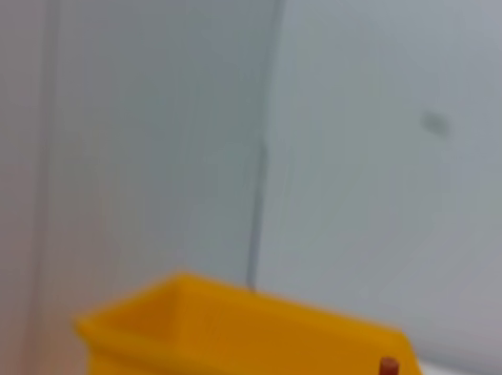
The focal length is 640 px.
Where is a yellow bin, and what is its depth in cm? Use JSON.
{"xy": [193, 338], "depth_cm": 50.9}
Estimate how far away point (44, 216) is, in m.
0.455
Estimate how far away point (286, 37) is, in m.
0.783
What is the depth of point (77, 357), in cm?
51.4
